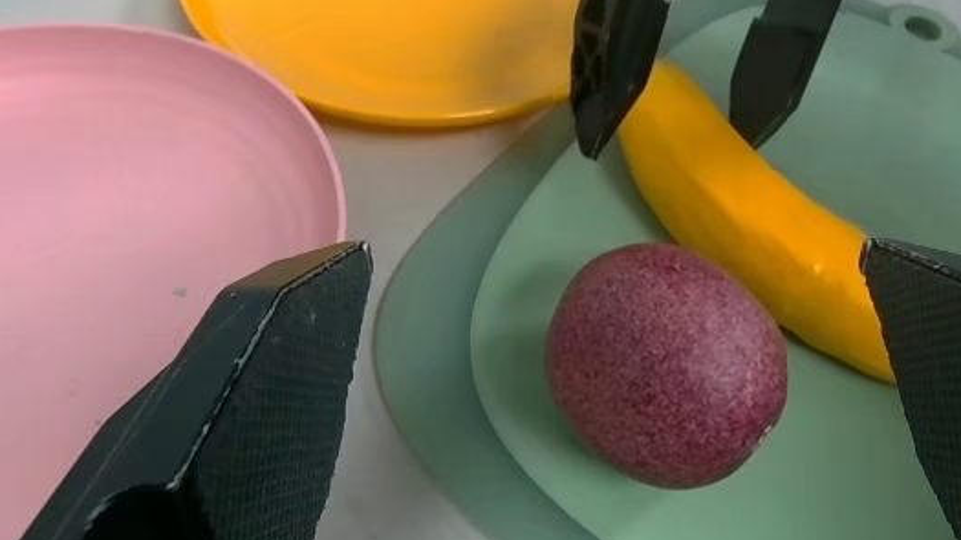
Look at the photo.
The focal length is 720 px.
**Question:** Give your best guess for how wide the fruit at pixel x=665, y=356 is.
**Answer:** 6 centimetres

